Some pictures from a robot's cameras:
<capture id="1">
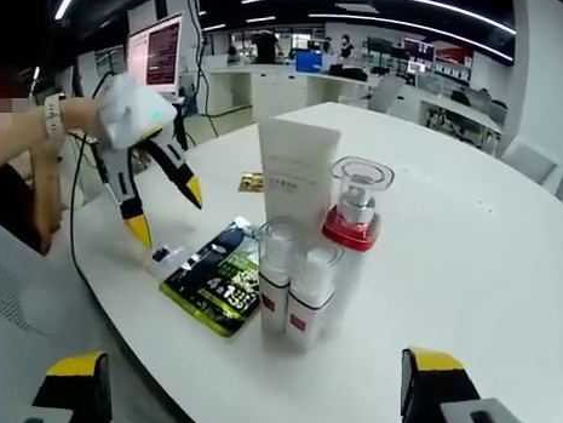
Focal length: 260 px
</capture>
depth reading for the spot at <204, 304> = 255 mm
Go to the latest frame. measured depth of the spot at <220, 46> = 4400 mm
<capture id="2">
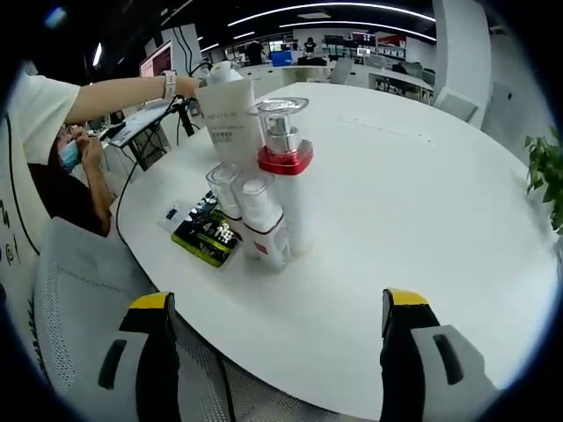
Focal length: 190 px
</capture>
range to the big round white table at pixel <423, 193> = 251 mm
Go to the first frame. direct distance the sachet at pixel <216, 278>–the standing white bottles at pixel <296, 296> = 141 mm
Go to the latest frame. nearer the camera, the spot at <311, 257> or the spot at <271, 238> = The spot at <271, 238>
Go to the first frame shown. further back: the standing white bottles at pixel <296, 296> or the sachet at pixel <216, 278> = The sachet
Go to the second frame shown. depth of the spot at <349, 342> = 142 mm
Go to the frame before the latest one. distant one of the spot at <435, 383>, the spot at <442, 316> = The spot at <442, 316>
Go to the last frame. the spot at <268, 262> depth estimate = 195 mm
